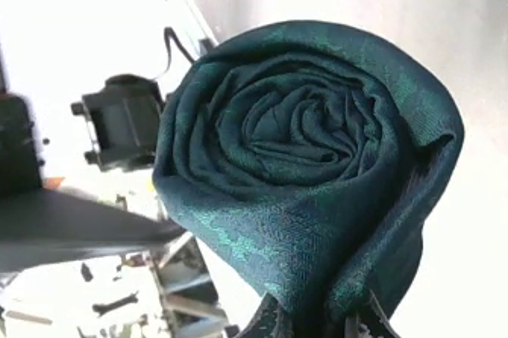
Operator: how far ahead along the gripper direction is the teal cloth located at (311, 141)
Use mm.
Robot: Roughly 26 millimeters
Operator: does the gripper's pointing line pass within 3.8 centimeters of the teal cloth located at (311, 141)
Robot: Yes
